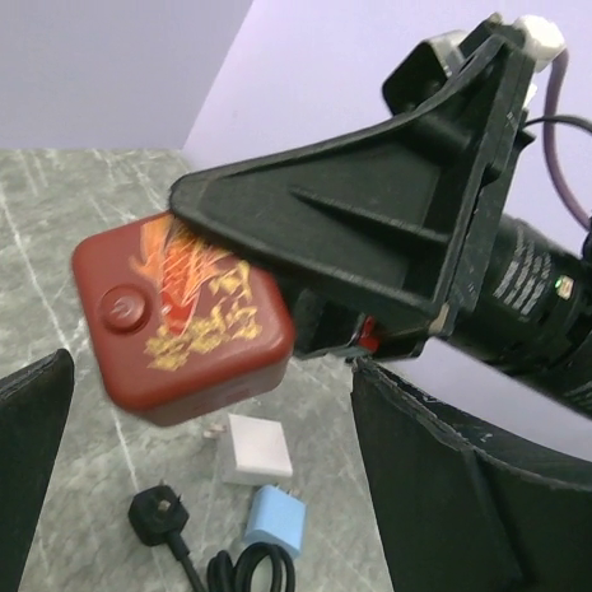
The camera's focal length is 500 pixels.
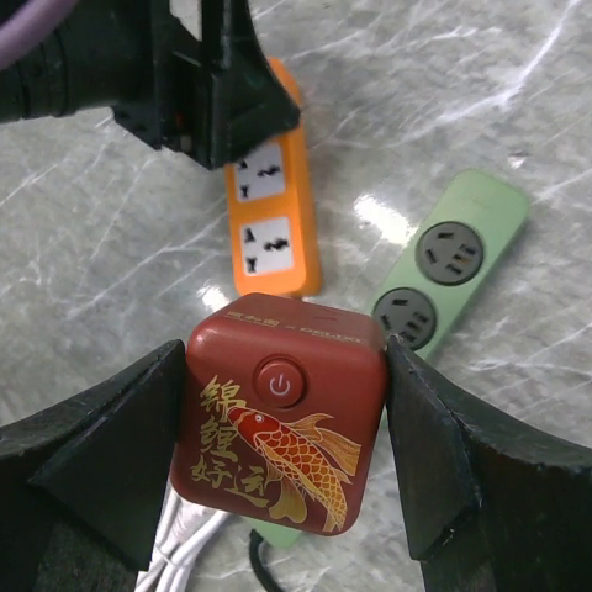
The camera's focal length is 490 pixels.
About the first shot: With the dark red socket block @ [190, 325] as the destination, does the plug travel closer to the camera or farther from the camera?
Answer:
Closer
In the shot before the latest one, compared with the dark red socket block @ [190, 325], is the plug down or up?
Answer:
Down
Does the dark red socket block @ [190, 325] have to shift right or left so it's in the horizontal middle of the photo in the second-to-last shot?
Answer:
Right
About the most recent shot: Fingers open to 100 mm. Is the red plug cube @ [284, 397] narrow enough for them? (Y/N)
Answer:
Y
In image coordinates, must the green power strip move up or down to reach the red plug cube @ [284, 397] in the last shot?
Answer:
Down
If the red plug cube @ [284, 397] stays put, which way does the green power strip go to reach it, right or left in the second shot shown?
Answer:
Left
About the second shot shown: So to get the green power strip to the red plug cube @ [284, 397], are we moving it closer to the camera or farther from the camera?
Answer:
Closer
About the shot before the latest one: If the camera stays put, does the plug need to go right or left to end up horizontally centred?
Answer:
Right
